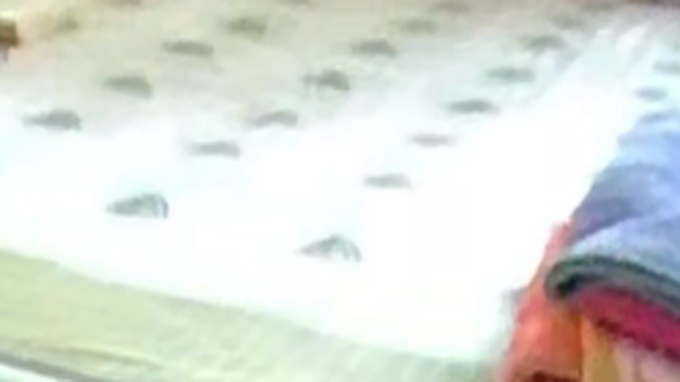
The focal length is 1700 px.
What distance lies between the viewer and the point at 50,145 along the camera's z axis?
142.9 centimetres

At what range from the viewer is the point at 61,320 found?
103.2 centimetres

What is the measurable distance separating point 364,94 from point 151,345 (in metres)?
0.570

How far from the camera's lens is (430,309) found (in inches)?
58.83

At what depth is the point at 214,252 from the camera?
1220 millimetres

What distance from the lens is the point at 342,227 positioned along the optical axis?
128.3cm

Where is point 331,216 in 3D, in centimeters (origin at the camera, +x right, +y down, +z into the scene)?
(-0.6, 1.9, 127.0)

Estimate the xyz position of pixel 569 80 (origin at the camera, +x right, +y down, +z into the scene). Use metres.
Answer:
(0.219, -0.106, 1.627)

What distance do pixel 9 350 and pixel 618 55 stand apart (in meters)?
0.885

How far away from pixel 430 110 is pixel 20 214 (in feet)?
1.291

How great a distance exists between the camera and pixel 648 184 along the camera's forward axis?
951 millimetres

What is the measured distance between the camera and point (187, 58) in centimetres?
169.3

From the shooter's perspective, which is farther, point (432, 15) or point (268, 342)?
point (432, 15)

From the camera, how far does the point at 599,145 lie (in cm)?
164.9

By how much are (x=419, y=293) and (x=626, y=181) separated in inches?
20.63

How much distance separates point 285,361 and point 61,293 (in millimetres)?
174

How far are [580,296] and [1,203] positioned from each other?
1.813ft

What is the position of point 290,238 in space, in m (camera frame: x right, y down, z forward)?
(-0.035, 0.034, 1.215)

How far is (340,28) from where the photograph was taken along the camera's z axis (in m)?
1.729
